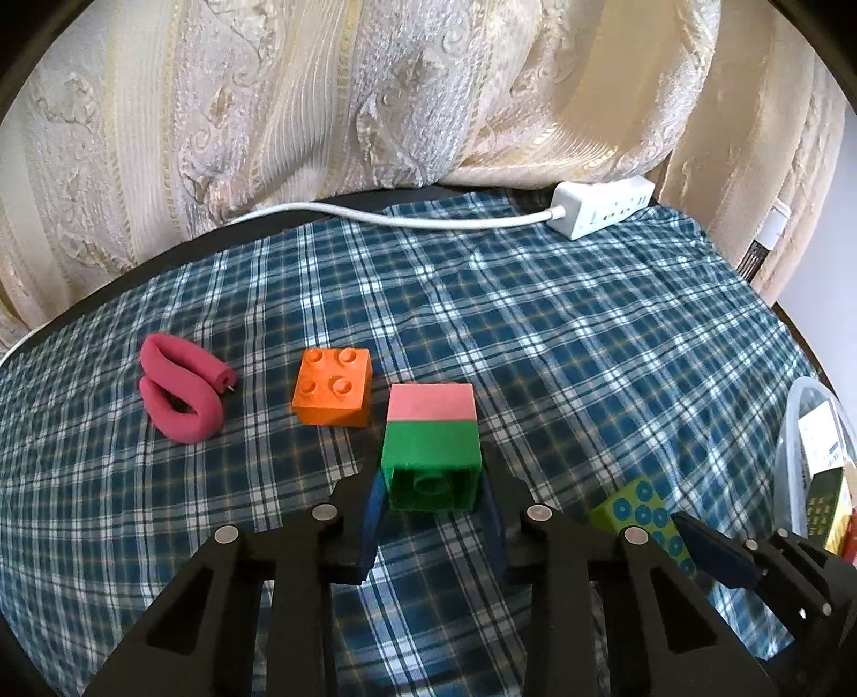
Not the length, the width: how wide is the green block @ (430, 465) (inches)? 1.2 in
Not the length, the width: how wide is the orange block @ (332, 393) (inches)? 1.3 in
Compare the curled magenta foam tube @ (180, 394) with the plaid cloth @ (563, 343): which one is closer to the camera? the curled magenta foam tube
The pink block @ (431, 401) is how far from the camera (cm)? 11.9 cm
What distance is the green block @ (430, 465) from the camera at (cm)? 9.7 cm
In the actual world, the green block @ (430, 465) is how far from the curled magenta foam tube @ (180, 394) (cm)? 13.2 cm
